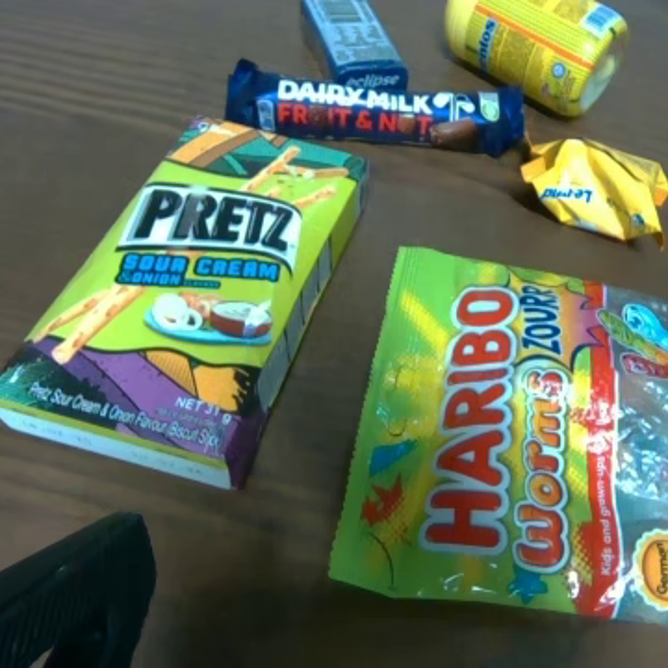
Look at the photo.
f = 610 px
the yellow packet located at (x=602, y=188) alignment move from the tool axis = Right 82 mm, then up 11 mm.
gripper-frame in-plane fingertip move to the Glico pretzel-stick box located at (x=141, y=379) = Left 86 mm, then down 21 mm.
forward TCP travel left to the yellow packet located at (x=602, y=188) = 208 mm.
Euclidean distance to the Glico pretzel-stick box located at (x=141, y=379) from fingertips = 125 mm.
